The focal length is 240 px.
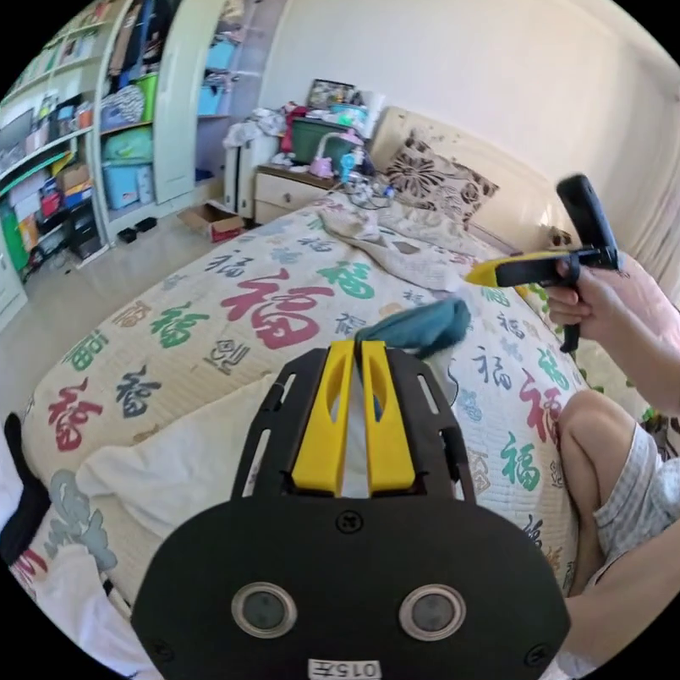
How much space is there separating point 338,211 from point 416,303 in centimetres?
54.8

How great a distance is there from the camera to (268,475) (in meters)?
0.06

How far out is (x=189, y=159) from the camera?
1.40 metres

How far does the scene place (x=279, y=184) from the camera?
1236mm

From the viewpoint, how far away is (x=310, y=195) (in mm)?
1213

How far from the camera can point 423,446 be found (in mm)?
68

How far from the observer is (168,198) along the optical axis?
147.2 centimetres

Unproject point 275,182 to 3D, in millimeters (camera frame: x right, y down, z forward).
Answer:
(-409, -956, 1235)

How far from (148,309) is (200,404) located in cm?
27.1

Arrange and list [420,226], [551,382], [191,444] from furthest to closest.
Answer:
[420,226], [551,382], [191,444]

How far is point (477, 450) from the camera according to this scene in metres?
0.34

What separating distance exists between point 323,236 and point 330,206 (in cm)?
30.6

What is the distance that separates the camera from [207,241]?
1.40 metres

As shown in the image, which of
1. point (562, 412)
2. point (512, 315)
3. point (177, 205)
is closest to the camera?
point (562, 412)

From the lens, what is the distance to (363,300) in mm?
560

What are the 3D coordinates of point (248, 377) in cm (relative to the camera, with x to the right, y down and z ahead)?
(-14.5, 5.9, 35.7)

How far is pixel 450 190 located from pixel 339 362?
1440 mm

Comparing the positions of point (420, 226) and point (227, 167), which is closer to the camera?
point (420, 226)

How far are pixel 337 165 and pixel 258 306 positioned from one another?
124.8 cm

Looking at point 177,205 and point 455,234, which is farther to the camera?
point 177,205

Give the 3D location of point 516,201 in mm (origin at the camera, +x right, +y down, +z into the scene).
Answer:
(1208, -959, 1184)

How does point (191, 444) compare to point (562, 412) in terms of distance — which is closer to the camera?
point (191, 444)

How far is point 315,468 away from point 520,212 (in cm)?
194.0
